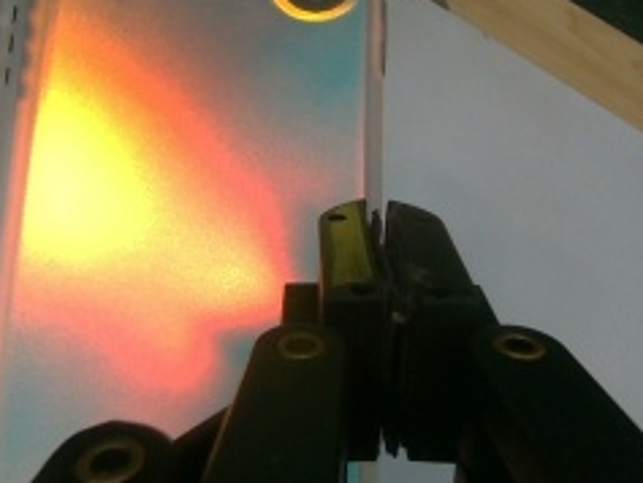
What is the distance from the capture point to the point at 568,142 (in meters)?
0.293

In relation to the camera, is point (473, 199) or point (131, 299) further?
point (473, 199)

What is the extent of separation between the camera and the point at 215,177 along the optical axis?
117 mm

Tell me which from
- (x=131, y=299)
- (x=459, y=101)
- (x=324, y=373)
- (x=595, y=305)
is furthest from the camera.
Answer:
(x=459, y=101)

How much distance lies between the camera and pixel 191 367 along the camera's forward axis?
10.6 centimetres

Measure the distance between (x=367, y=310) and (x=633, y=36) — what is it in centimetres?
152.3

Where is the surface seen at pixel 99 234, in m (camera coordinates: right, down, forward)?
(-0.043, -0.001, 0.113)

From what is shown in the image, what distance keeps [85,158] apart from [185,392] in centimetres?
5.1

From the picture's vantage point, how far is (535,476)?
0.056 metres

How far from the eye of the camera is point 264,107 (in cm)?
12.2

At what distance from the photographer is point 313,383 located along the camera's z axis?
0.215 ft

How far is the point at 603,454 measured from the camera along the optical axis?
0.180ft

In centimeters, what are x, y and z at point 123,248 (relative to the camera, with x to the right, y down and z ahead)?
(-3.8, 0.1, 11.3)

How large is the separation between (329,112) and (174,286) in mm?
47

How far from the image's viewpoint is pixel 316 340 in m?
0.073

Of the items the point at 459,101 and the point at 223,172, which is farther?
the point at 459,101

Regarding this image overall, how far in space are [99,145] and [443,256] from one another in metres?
0.073

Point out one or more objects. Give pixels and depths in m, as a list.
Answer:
- phone case (150, 169): 0.117 m
